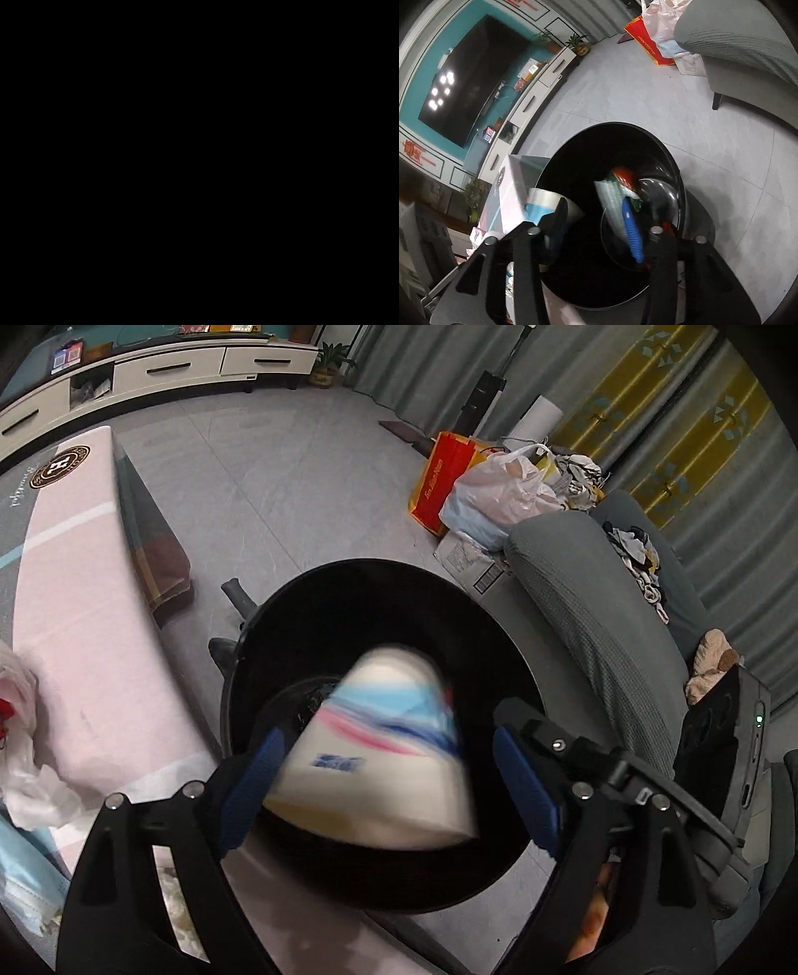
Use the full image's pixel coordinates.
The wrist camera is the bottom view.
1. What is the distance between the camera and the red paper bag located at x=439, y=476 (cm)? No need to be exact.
Approximately 90 cm.
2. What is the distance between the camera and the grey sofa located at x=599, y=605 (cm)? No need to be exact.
Approximately 48 cm.
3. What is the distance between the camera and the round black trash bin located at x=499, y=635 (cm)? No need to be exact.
Approximately 24 cm.
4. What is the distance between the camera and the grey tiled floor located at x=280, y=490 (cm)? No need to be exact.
Approximately 85 cm.
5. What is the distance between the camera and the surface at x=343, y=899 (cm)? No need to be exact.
Approximately 10 cm.
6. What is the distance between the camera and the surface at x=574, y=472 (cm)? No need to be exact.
Approximately 84 cm.
